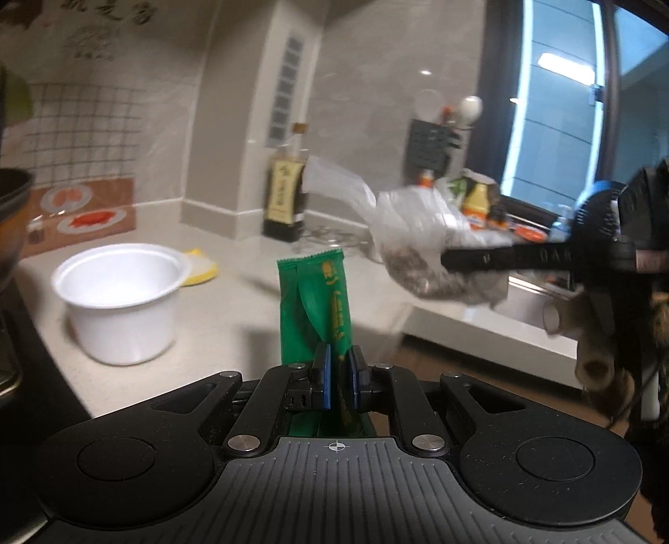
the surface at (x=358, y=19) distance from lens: 59 cm
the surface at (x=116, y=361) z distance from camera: 23 cm
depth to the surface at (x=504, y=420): 6 cm
